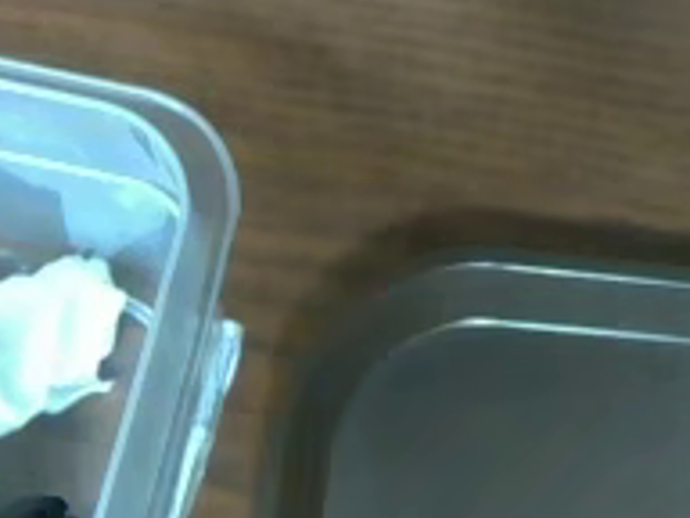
I want to know how far the surface at (447, 55) is from the surface at (580, 224).
Answer: Approximately 2.3 inches
Please tell me the depth of the surface at (242, 149) as seen from the camera.
Answer: Approximately 12.1 inches
I'm trying to tell which is farther from the camera, the surface at (447, 55) or the surface at (84, 185).
Answer: The surface at (447, 55)
What's the z-distance of the surface at (515, 401) from the camera?
Answer: Approximately 11.2 inches
How far is the surface at (113, 393) from me, looking through this camera?
Answer: Approximately 11.3 inches
What's the z-distance of the surface at (673, 109) from the camera?
Answer: Approximately 12.1 inches
What is the depth value of the surface at (580, 224)?
Answer: Approximately 11.8 inches
